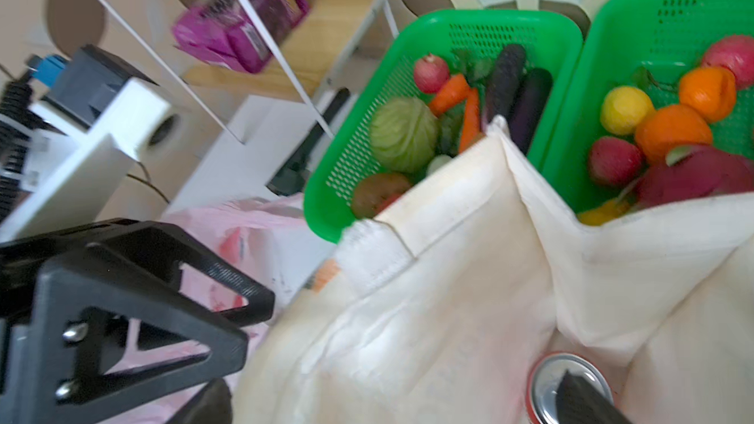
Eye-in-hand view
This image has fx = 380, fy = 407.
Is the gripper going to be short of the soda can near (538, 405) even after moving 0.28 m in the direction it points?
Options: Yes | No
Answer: No
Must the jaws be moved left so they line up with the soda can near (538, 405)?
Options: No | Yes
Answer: No
